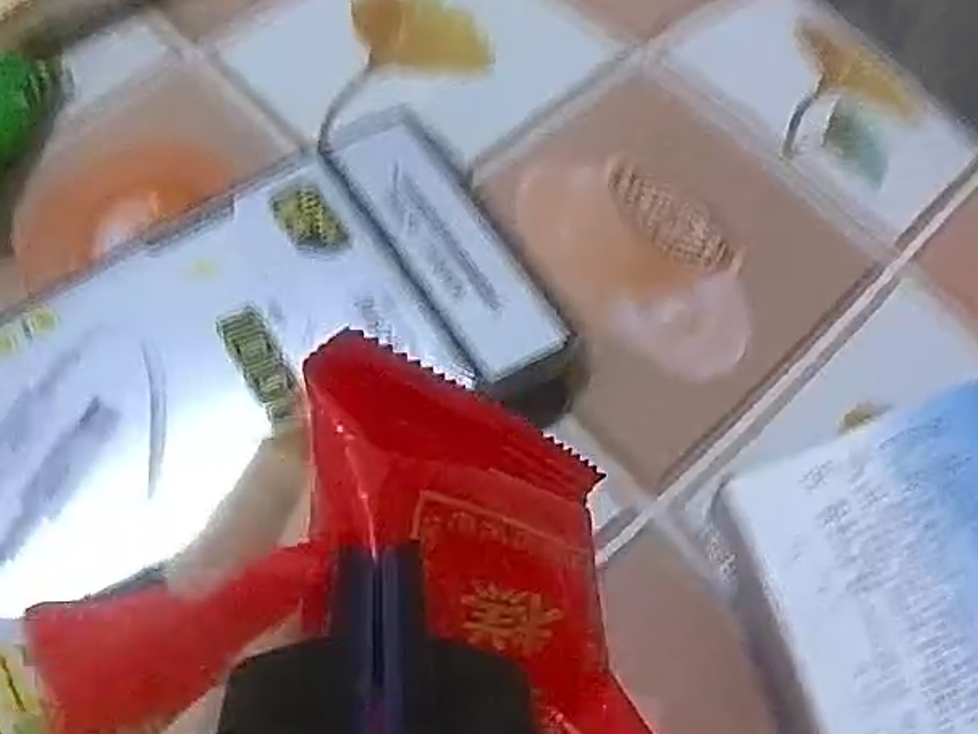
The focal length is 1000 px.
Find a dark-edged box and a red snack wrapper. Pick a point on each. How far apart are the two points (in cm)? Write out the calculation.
Dark-edged box: at (458, 257), depth ~ 23.0 cm
Red snack wrapper: at (442, 484), depth ~ 13.5 cm
Gap in the image plane ~ 3.9 cm
Depth gap = 23.0 - 13.5 = 9.5 cm
Distance = sqrt(gap in the image plane**2 + depth gap**2) = sqrt(3.9**2 + 9.5**2) = 10.3 cm
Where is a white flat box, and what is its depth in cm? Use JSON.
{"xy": [70, 435], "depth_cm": 21.1}
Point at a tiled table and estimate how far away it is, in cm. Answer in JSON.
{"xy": [700, 63], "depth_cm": 28.0}
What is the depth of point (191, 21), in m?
0.307
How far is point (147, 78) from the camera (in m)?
0.297
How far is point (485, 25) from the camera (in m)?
0.294
